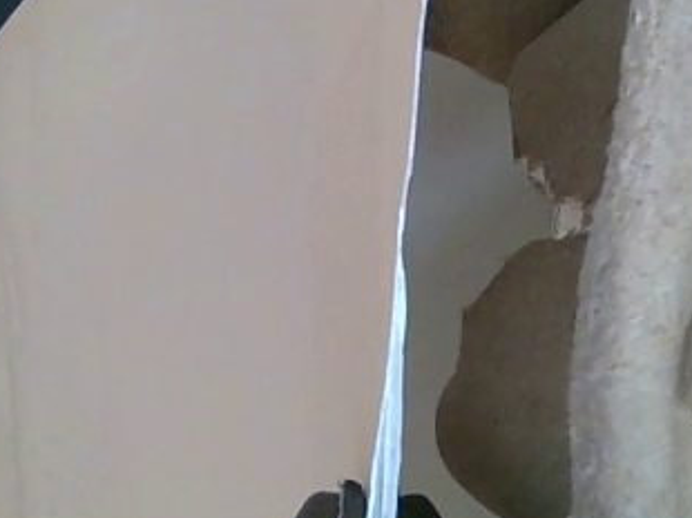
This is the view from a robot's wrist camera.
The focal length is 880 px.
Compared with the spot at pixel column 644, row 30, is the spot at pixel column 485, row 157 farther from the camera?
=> Yes
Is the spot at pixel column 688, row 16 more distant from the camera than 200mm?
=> No
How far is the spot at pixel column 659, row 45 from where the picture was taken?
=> From the lens, the spot at pixel column 659, row 45 is about 77mm away.
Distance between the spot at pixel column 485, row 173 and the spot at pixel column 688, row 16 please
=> Going straight from the spot at pixel column 485, row 173 to the spot at pixel column 688, row 16 covers 271mm.
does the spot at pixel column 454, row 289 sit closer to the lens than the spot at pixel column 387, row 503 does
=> No
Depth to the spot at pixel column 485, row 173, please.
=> The spot at pixel column 485, row 173 appears at a camera distance of 347mm.
